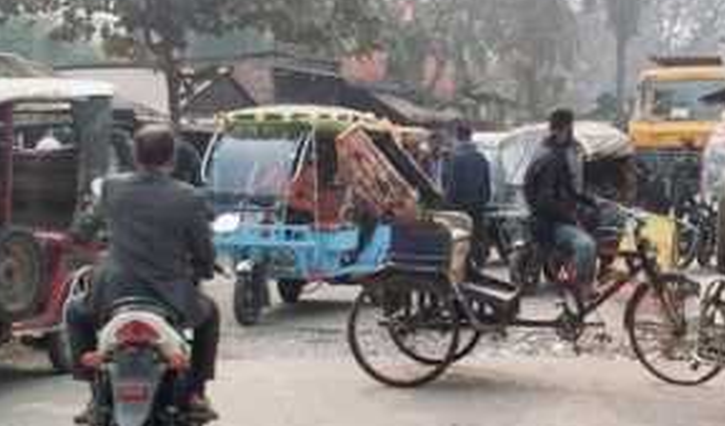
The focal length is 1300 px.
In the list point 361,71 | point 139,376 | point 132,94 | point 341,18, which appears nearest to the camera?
point 139,376

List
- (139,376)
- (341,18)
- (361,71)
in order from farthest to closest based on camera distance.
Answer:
(361,71)
(341,18)
(139,376)

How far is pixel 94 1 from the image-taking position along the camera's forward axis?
19503 millimetres

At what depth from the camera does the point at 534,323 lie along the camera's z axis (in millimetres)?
8669

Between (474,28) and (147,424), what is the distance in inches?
1475

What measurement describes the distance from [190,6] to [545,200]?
11.5m

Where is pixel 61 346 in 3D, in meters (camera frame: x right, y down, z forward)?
(-2.00, 0.89, 9.01)

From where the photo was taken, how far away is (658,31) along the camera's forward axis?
6169 cm

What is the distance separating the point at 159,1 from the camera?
63.6ft

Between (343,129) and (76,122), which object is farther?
(343,129)

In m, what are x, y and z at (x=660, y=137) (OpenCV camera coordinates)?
(4.42, -1.11, 18.91)

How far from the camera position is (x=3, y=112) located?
873 centimetres

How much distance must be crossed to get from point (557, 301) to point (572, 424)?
1.72 meters

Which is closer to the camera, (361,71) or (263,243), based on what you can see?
(263,243)

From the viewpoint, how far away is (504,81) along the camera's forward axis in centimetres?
4763

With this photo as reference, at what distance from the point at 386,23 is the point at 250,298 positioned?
36.4 ft

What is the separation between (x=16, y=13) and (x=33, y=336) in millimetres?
12875

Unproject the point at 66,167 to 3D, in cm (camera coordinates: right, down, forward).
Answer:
(-220, -35, 999)

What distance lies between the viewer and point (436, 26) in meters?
39.3

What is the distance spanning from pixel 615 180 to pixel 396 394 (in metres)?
7.83

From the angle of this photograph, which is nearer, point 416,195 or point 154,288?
point 154,288

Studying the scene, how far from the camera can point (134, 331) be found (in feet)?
18.0

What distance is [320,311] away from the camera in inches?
510
